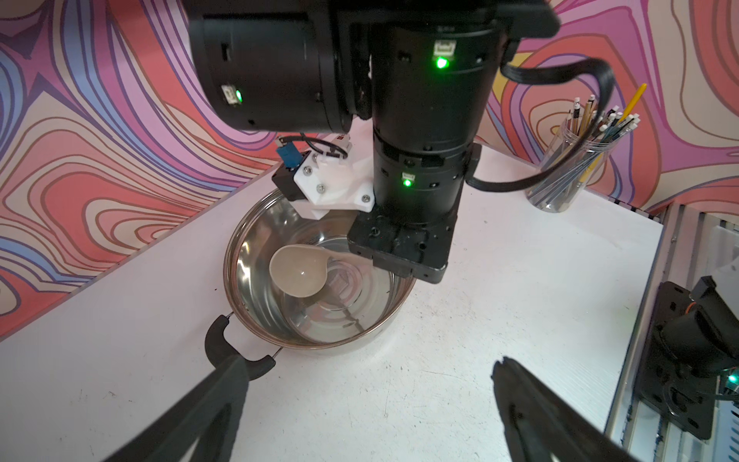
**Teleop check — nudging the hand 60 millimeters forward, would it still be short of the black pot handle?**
Yes.

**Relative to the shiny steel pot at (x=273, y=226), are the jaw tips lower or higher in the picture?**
Lower.

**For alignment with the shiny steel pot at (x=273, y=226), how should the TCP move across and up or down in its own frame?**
Left 152 millimeters, down 94 millimeters.

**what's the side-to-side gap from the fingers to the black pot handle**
Left 155 millimeters.

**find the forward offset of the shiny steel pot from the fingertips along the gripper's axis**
Roughly 298 millimeters.

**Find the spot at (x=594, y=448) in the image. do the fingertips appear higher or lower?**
Higher.

